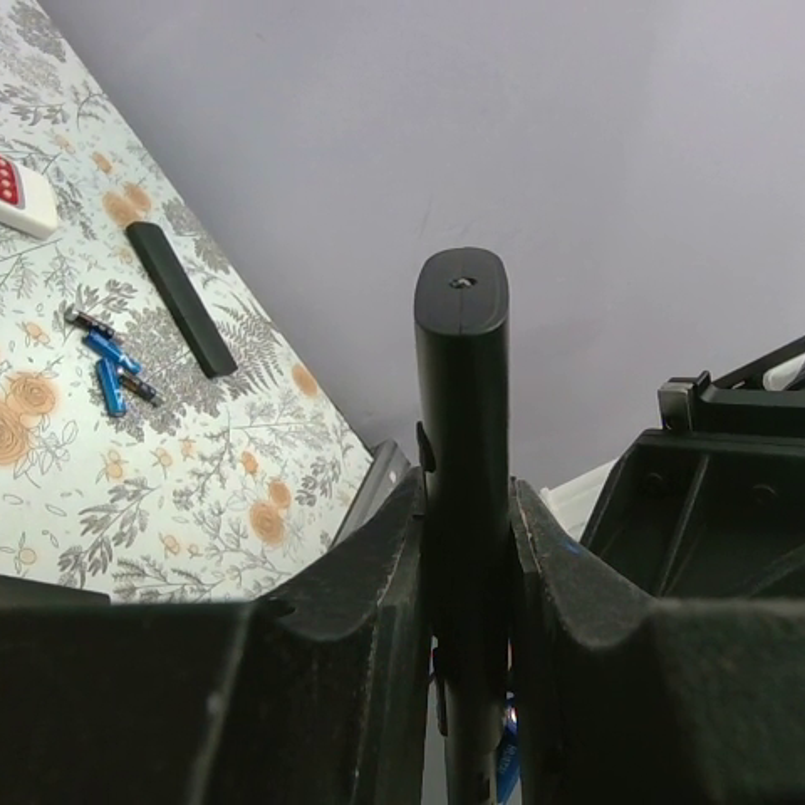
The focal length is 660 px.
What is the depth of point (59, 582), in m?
0.360
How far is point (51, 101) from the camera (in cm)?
56.3
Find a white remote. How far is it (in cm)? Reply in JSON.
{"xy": [5, 192], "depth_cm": 44.3}
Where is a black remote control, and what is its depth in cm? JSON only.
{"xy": [150, 244], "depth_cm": 57.2}
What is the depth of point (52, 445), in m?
0.399
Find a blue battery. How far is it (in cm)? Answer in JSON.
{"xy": [106, 347], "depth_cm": 46.8}
